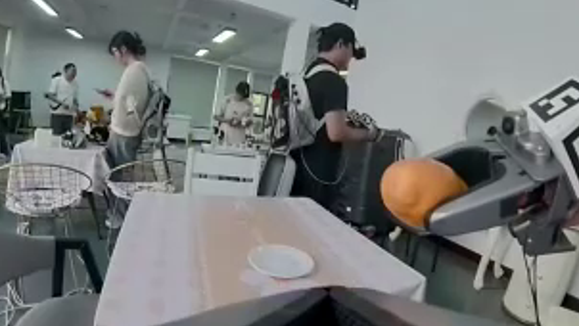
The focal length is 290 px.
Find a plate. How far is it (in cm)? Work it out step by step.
Pixel: (282, 261)
Opposite edges: (248, 261), (313, 261)
Size in pixels = 313 − 248 = 65 px
Physical size ≈ 15.3 cm
Depth = focal length × physical size ÷ size in pixels = 290 × 15.3 ÷ 65 = 68.3 cm
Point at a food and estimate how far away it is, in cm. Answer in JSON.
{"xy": [416, 192], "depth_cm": 23.1}
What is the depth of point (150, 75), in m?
1.91
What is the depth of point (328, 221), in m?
1.00
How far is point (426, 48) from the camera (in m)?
3.15
